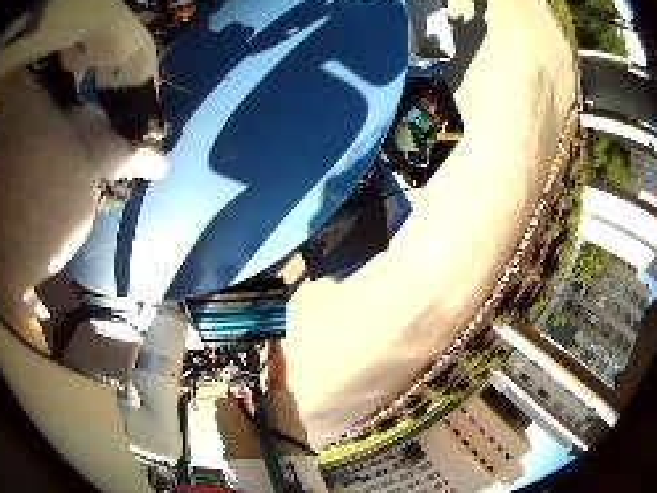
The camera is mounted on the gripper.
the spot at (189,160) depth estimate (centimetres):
23.0
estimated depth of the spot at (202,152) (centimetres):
23.2
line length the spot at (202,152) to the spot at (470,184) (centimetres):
211.2
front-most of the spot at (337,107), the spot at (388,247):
spot at (337,107)
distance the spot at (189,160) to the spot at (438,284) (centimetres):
240.3
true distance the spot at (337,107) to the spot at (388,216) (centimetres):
58.8
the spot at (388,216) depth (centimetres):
79.7
